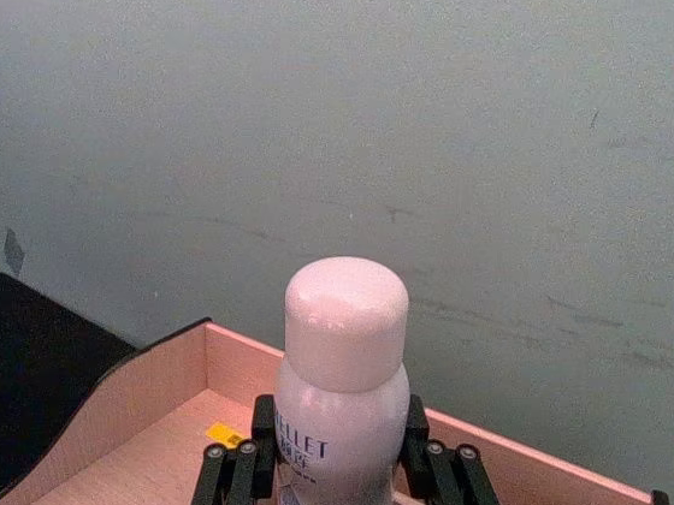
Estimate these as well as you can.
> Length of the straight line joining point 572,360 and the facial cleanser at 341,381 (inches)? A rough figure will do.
About 9 in.
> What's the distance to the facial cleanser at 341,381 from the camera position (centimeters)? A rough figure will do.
The facial cleanser at 341,381 sits about 12 cm away.
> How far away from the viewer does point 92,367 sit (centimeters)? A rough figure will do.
I'd say 50 cm.
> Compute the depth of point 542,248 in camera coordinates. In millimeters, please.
I'd say 279 mm.
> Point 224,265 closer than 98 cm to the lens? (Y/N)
Y
